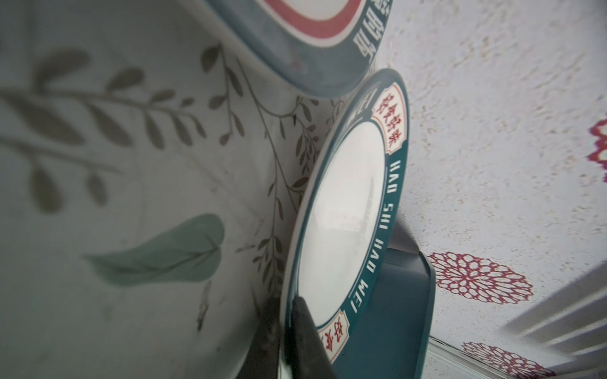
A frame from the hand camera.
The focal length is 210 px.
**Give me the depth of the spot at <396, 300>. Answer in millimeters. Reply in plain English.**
In camera coordinates, the spot at <396, 300> has a depth of 185 millimeters.

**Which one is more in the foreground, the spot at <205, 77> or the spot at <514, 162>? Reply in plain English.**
Between the spot at <205, 77> and the spot at <514, 162>, the one more in the foreground is the spot at <205, 77>.

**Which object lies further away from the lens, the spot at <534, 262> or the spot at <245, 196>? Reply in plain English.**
Given the spot at <534, 262> and the spot at <245, 196>, the farther one from the lens is the spot at <534, 262>.

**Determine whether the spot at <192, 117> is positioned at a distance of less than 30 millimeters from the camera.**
no

